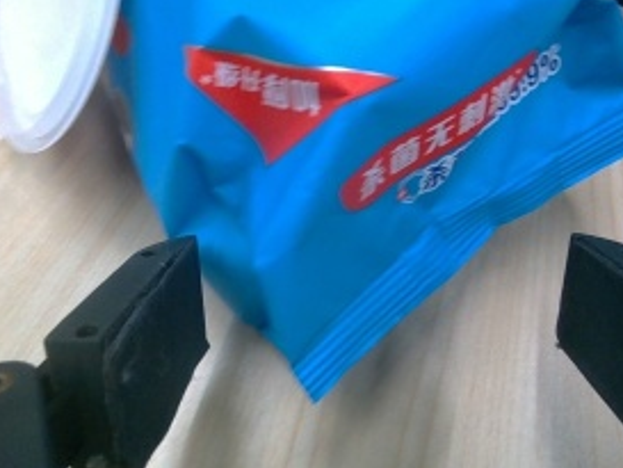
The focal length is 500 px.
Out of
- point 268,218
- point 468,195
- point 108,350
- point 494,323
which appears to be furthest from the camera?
point 494,323

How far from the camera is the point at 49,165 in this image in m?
0.149

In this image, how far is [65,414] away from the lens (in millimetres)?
65

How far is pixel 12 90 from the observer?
0.495 feet

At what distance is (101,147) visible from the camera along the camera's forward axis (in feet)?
0.509

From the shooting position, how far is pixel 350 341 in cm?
9.1

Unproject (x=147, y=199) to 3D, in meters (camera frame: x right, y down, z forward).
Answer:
(-0.048, -0.010, 0.146)

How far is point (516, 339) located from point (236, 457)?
80 mm

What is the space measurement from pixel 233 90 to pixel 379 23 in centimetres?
3.1

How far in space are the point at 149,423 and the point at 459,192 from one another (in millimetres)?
77

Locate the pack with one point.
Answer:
[386,165]

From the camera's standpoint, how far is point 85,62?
0.345ft

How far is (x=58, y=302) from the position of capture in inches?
5.00

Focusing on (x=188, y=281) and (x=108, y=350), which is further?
(x=188, y=281)

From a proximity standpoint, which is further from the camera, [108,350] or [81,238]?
[81,238]

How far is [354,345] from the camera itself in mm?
91

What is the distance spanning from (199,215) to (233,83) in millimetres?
26

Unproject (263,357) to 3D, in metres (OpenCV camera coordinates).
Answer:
(-0.012, 0.031, 0.125)
